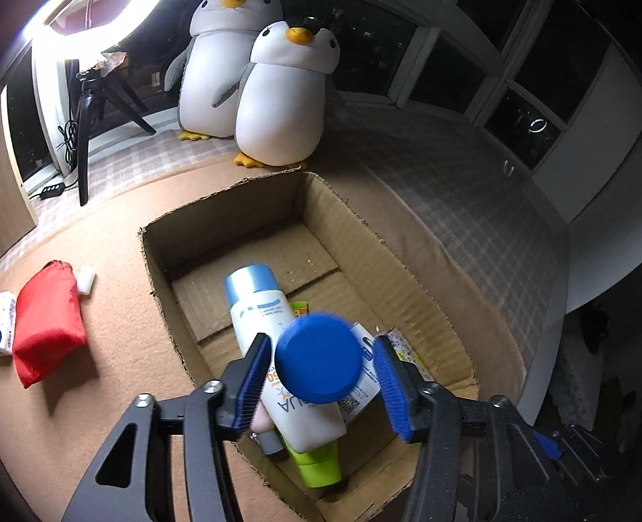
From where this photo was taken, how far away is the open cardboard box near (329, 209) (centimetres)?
22.9 centimetres.

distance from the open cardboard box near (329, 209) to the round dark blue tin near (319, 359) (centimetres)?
15.5 centimetres.

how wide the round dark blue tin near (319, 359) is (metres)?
0.043 metres.

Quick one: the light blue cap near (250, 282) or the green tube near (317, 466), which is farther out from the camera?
The light blue cap.

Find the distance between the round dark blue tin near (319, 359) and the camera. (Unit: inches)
4.4 inches.

